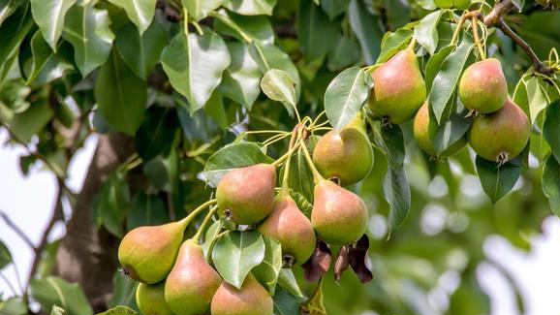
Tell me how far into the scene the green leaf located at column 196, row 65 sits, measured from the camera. Around 1.55 m
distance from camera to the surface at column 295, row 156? Around 1.33 m
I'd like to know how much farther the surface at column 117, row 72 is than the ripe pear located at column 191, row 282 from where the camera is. Around 0.49 m
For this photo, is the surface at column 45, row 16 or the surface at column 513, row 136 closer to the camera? The surface at column 513, row 136
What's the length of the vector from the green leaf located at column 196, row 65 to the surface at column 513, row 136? Around 0.39 m
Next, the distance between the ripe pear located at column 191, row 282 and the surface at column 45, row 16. Around 0.39 m
